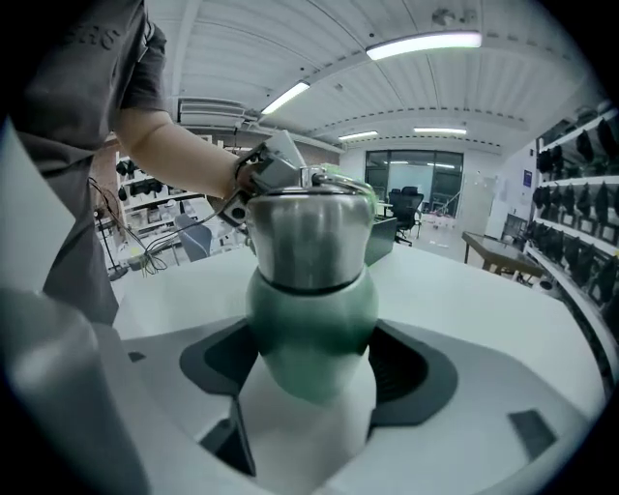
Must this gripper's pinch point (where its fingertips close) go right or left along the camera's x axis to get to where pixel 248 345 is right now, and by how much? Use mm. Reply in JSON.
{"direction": "left", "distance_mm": 37}

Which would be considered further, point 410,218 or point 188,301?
point 410,218

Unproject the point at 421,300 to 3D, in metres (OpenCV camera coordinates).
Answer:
(0.161, 0.079, 0.182)

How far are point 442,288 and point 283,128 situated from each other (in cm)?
539.7

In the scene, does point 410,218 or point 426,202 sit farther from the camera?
point 426,202

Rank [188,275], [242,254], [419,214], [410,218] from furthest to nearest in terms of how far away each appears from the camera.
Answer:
1. [419,214]
2. [410,218]
3. [242,254]
4. [188,275]

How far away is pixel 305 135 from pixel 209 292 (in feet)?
18.898

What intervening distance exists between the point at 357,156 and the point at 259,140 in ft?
11.659

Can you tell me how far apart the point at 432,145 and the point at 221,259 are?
5.954 meters

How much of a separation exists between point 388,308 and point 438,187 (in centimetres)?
553.7

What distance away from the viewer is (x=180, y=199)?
2251 mm

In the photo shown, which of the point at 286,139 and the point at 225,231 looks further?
the point at 225,231

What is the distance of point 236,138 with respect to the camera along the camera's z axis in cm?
294.2

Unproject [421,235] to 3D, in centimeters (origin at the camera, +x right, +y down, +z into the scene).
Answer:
(259.4, -29.4, 303.9)

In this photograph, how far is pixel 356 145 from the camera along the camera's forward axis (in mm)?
4818

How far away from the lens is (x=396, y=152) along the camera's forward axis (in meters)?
4.219

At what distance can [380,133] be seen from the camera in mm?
3827

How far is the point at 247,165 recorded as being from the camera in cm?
16.4

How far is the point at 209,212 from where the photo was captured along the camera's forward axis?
1690mm

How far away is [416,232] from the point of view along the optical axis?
3236mm

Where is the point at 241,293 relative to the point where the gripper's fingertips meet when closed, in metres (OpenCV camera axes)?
(-0.104, 0.018, 0.101)

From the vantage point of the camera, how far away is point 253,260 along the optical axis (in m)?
0.303

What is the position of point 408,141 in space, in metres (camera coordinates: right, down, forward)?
(3.188, -3.550, 3.723)

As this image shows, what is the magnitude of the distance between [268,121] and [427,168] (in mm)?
5062

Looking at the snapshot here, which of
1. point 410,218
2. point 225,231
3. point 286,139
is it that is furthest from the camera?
point 410,218

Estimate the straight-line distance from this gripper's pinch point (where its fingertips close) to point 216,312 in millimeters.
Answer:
143

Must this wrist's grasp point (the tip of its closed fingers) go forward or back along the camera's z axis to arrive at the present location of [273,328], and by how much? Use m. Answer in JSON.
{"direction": "back", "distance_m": 0.030}
